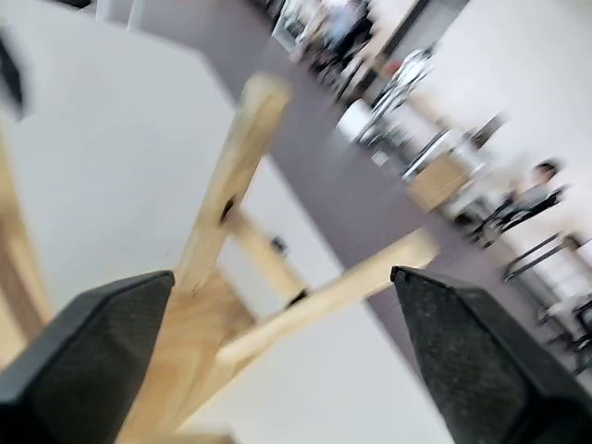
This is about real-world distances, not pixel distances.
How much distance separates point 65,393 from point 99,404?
0.012m

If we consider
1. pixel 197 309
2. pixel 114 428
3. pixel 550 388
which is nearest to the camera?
pixel 550 388

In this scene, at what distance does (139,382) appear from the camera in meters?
0.080

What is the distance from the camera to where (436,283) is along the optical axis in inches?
3.03

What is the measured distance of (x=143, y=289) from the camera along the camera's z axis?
8.2 cm

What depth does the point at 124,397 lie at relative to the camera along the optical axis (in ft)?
0.237

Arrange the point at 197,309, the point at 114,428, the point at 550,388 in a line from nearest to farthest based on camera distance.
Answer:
the point at 550,388, the point at 114,428, the point at 197,309

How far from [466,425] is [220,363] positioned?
25.0cm

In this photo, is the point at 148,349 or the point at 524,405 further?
the point at 148,349

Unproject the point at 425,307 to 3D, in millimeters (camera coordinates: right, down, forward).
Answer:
(39, 18, 82)

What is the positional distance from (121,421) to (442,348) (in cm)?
8.4

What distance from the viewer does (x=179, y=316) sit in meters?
0.287

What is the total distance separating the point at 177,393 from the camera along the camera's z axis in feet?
0.810

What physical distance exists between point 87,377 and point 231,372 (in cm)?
23.5

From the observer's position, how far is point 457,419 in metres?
0.066

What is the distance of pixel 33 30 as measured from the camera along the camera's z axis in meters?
0.484

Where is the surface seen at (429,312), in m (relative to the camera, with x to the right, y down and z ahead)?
(0.039, 0.018, 0.079)

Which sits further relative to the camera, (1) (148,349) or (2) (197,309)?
(2) (197,309)

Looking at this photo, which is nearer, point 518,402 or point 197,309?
point 518,402

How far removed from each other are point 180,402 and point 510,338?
0.262 m

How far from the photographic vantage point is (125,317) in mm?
73

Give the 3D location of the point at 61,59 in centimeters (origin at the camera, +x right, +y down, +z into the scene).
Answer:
(-39.3, -32.2, 47.5)

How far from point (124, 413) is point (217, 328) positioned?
0.758 feet
